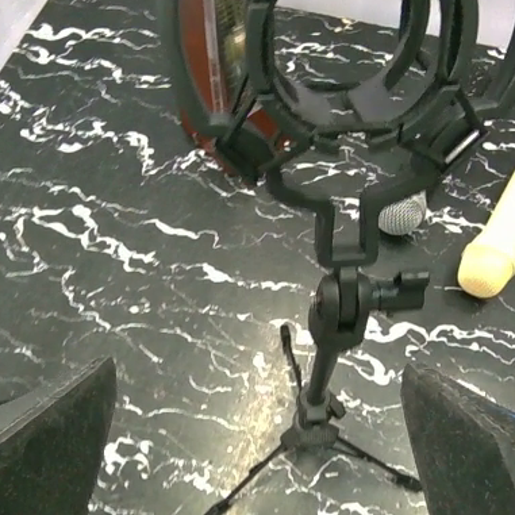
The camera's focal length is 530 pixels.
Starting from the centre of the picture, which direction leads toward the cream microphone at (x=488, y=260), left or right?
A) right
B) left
A
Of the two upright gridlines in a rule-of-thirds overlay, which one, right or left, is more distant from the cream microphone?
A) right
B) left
B
